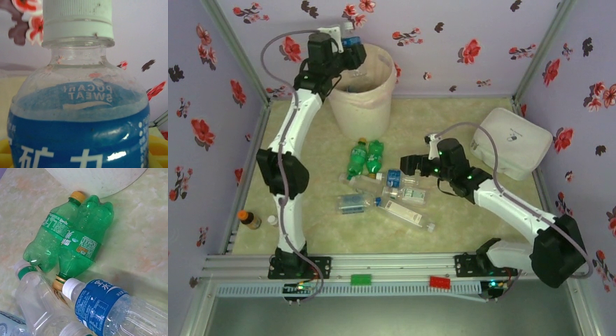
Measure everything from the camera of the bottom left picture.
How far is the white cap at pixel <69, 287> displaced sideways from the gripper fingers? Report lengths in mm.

Left by 23mm

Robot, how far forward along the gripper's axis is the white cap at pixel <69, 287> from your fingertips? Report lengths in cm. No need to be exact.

14cm

